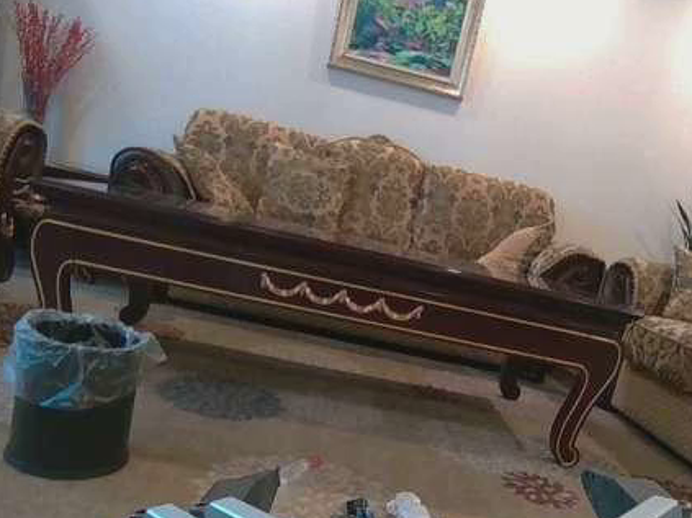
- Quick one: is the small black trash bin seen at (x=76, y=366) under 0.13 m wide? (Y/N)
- N
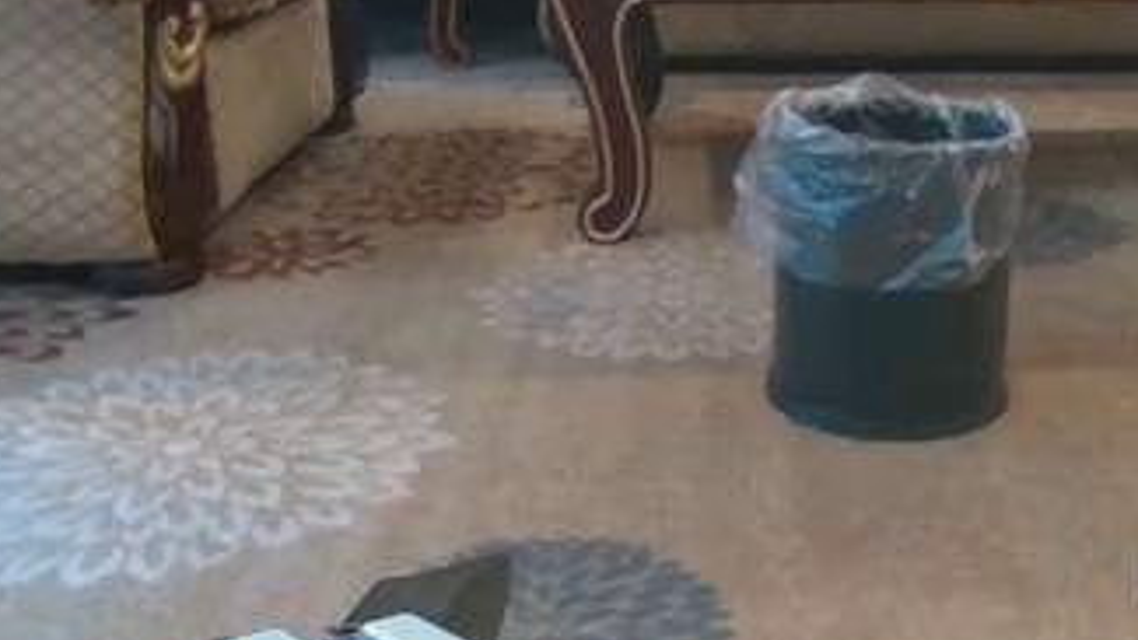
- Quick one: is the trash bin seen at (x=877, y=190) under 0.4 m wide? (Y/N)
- Y
